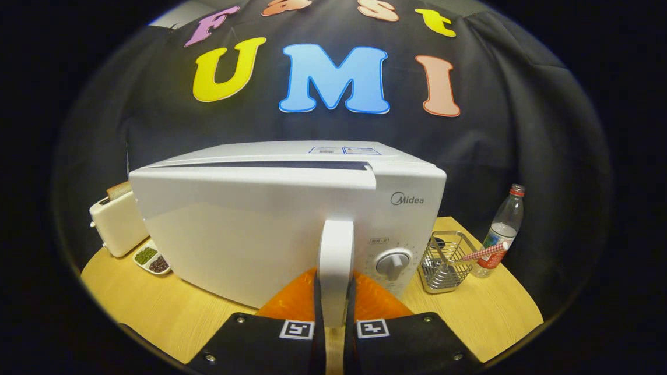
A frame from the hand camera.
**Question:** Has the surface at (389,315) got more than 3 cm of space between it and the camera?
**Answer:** Yes

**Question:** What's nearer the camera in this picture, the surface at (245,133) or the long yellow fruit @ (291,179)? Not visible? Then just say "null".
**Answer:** null

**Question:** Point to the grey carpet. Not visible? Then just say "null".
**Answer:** null

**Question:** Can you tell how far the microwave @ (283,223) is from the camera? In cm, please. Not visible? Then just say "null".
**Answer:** 14.1

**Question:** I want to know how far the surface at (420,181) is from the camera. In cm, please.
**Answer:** 13.9

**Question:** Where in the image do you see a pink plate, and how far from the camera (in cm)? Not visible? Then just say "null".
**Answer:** null

